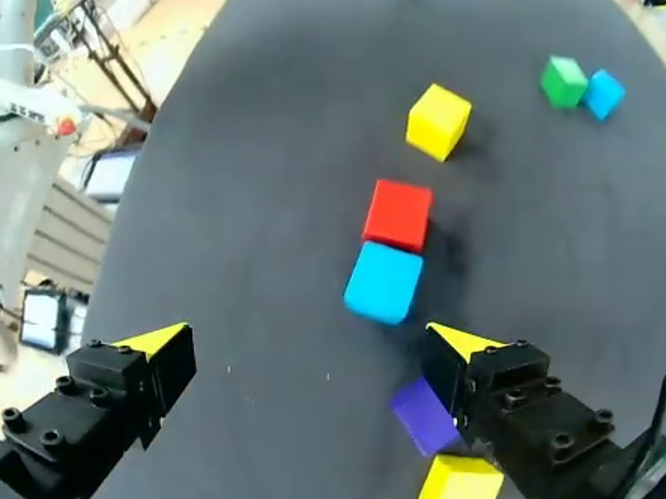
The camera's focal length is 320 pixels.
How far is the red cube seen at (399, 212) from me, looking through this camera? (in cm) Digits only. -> 15.4
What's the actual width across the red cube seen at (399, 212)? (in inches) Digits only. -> 1.2
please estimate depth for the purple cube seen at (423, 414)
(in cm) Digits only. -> 11.2
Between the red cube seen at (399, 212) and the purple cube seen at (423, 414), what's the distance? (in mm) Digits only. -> 97
